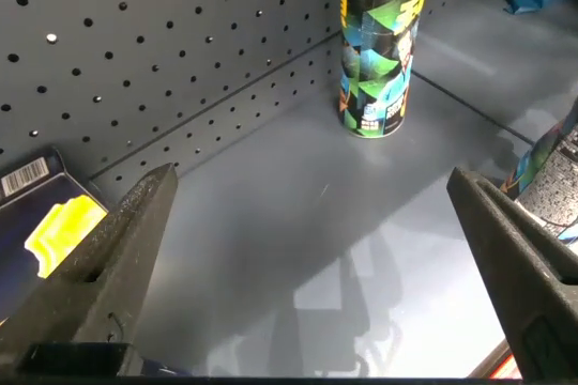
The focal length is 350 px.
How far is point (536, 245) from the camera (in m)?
0.091
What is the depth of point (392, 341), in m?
0.255
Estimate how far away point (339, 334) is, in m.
0.261
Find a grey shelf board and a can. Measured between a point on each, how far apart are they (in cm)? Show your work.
Grey shelf board: at (317, 282), depth: about 28.4 cm
Can: at (378, 20), depth: about 25.4 cm
Difference across the image: about 20.1 cm
Depth difference = 28.4 - 25.4 = 3.0 cm
Total distance = sqrt(difference across the image^2 + depth difference^2) = sqrt(20.1^2 + 3.0^2) = 20.3 cm
